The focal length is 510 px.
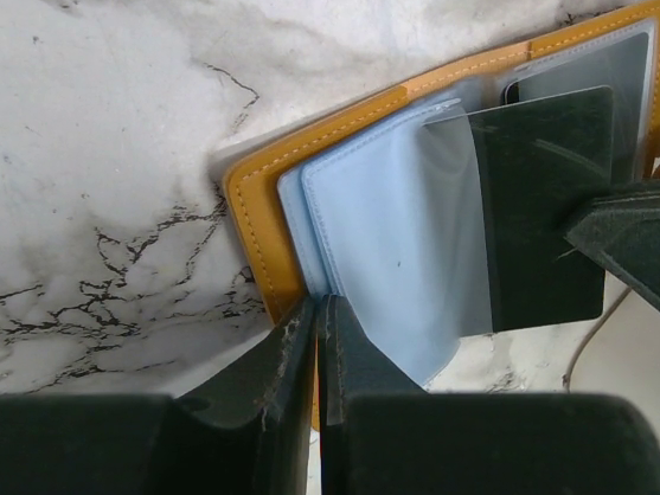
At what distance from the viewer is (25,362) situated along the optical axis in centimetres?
11.7

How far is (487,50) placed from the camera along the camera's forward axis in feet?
0.50

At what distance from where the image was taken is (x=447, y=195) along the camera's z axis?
0.15 m

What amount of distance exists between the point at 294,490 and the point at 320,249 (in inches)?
2.50

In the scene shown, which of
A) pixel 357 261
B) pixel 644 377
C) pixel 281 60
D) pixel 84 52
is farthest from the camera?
pixel 644 377

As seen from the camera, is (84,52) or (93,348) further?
(93,348)

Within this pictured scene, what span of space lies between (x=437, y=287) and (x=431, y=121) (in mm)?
55

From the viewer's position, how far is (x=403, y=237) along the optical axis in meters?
0.15

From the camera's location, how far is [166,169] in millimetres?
117

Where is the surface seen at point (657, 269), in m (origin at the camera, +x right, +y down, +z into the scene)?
(0.099, 0.007, 0.151)

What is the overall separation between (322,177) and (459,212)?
0.05 m

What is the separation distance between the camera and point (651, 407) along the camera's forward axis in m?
0.23

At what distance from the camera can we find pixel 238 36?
0.11 meters

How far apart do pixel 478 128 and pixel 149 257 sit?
0.321 feet

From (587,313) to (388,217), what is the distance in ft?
0.30

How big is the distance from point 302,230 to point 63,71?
0.210ft

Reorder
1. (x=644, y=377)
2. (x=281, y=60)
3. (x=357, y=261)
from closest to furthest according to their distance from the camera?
1. (x=281, y=60)
2. (x=357, y=261)
3. (x=644, y=377)

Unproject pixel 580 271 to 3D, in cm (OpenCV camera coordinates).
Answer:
(8.7, 0.8, 17.4)

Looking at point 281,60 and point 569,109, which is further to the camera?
point 569,109

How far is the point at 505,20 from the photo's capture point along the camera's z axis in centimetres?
15.2

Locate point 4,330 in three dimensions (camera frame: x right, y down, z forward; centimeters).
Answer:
(-7.0, 1.8, 11.2)

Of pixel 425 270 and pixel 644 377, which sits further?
pixel 644 377

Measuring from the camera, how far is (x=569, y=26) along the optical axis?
0.17 m
